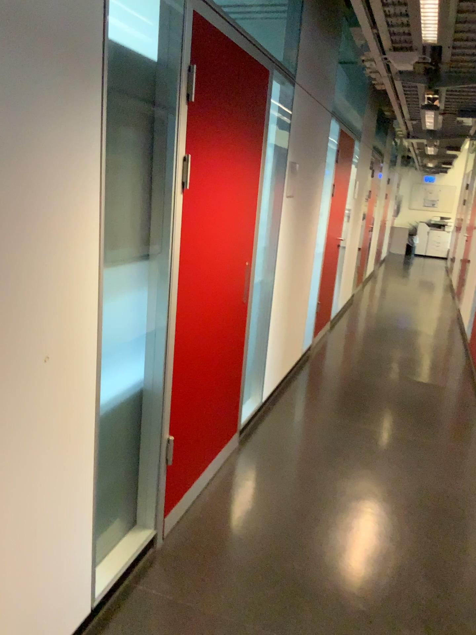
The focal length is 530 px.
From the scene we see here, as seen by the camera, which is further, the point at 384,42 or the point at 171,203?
the point at 384,42

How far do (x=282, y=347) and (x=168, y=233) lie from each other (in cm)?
224

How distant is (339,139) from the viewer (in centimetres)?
488

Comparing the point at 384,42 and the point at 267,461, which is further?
the point at 267,461

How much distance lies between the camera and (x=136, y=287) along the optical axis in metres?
1.97

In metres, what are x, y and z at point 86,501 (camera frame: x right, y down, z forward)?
(-0.47, 0.60, 1.65)

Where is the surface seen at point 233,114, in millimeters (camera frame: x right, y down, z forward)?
(-18, -876, 2346)

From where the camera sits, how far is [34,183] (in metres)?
1.21

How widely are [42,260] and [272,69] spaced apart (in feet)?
6.43

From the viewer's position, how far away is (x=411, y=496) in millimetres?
2809

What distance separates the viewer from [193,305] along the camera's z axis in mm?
2258

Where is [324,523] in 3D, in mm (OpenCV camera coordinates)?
(419, 1016, 2512)

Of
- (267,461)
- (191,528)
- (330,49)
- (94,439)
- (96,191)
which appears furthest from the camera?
(330,49)

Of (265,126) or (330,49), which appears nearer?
(265,126)

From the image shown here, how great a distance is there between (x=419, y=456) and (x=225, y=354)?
145 centimetres

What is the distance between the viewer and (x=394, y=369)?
16.0 feet

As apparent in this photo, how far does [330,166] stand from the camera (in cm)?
464

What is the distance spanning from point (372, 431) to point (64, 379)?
8.48ft

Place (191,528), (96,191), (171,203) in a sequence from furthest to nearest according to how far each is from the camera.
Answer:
(191,528) → (171,203) → (96,191)

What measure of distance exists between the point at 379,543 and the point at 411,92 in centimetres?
332

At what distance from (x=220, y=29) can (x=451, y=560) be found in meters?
2.44

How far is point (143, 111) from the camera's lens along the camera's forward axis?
185 centimetres

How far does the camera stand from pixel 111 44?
1.66m
